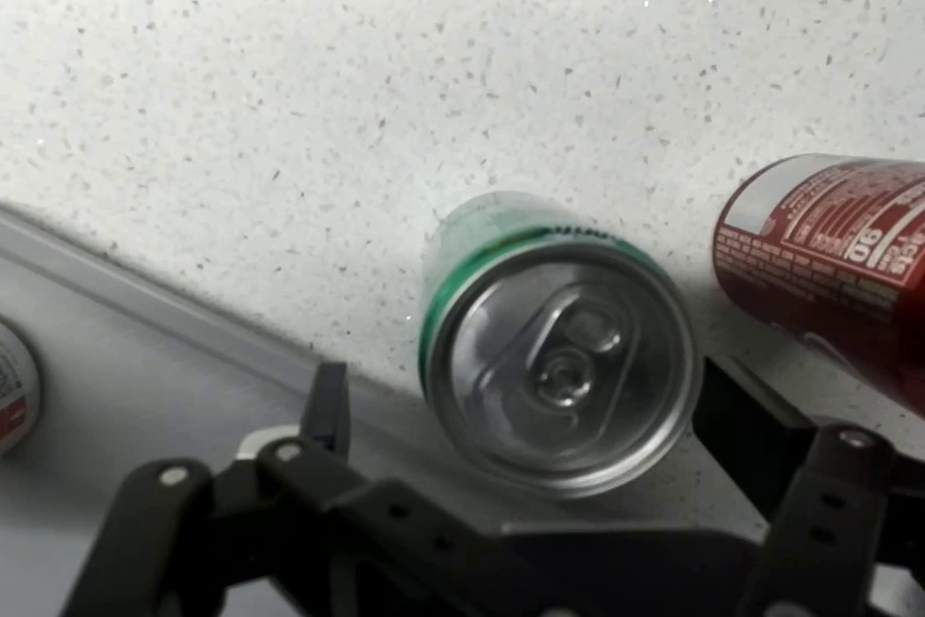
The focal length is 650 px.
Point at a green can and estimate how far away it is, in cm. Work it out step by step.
Location: (562, 360)
Edges: (513, 482), (591, 229)
Size in pixels = sqrt((591 - 513)^2 + (482 - 229)^2) = 265 px
Actual size: about 5.4 cm
Depth = focal length * actual size / size in pixels = 650 * 5.4 / 265 = 13.2 cm
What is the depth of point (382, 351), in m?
0.238
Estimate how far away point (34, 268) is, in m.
0.220
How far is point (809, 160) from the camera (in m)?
0.198
